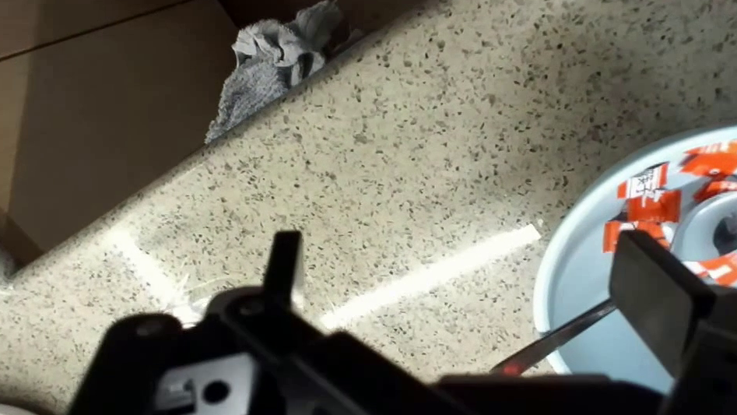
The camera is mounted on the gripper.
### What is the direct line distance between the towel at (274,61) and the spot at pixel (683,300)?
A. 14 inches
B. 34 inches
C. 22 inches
A

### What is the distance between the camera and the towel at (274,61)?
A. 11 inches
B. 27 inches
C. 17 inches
C

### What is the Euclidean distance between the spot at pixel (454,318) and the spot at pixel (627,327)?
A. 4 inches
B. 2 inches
A

